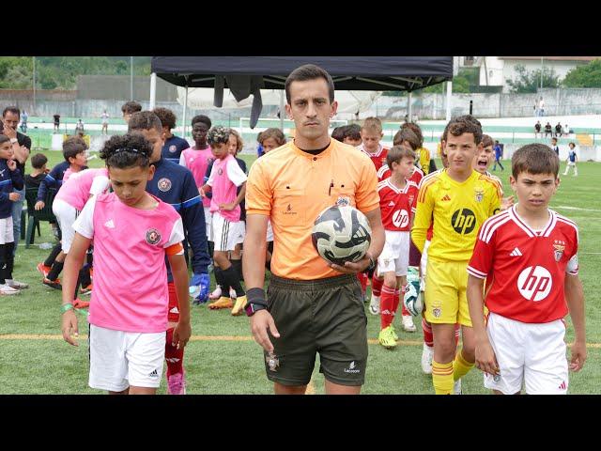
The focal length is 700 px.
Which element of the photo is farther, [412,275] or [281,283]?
[412,275]

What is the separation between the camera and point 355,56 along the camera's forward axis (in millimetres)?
9711

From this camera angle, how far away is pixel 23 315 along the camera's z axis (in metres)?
8.01

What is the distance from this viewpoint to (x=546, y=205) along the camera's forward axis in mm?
3963

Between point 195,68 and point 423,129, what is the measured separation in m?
48.4

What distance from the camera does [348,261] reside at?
3.52 meters

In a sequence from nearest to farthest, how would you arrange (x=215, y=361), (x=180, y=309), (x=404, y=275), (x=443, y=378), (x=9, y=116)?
(x=180, y=309) → (x=443, y=378) → (x=215, y=361) → (x=404, y=275) → (x=9, y=116)

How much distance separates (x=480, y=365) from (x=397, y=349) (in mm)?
2979

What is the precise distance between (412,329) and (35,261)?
6.69 m

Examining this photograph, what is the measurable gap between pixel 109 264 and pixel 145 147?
717 mm

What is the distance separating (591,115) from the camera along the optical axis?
2726 inches

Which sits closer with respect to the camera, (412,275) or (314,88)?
(314,88)

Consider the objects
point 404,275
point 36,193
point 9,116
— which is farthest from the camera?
point 36,193

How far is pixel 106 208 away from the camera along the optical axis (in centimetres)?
409

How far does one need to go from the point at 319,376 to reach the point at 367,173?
9.45ft

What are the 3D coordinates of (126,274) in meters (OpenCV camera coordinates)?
(-1.01, 0.28, 4.05)

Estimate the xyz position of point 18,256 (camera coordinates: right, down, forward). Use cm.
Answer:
(-475, 51, 1182)

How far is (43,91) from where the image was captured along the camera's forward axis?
251 feet

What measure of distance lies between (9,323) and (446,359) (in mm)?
4928

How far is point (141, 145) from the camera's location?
4.14m

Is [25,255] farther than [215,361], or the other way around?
[25,255]

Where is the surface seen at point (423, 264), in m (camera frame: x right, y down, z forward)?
(1.03, 0.33, 5.91)

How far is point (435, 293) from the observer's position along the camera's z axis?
203 inches
